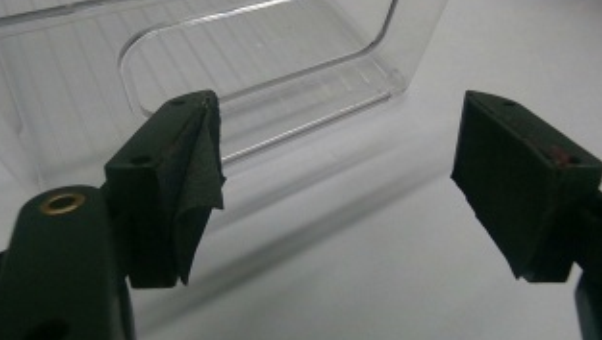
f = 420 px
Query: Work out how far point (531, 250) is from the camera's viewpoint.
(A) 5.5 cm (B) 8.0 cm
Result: B
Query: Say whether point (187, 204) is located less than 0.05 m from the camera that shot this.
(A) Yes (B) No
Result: B
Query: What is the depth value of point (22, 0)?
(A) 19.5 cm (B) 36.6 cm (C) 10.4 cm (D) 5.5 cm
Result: A
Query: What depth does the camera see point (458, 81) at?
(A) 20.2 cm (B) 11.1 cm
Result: A
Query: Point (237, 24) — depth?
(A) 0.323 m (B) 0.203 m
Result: B
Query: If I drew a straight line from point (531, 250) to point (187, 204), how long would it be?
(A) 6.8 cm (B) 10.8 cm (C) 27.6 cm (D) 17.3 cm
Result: A
